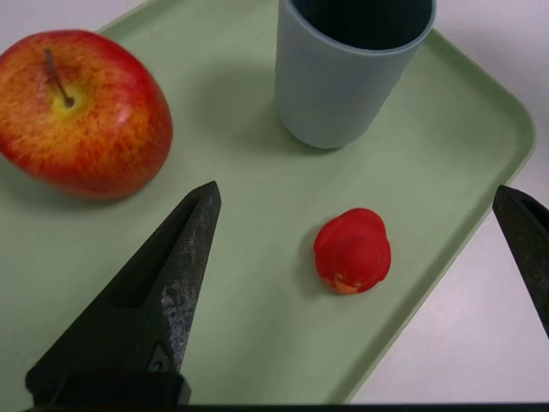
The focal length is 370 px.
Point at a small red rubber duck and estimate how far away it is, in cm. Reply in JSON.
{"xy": [353, 250], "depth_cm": 19.0}
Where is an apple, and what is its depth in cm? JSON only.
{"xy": [77, 115], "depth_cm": 16.1}
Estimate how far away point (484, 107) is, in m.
0.290
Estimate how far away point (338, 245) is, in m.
0.199
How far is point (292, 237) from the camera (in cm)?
22.9
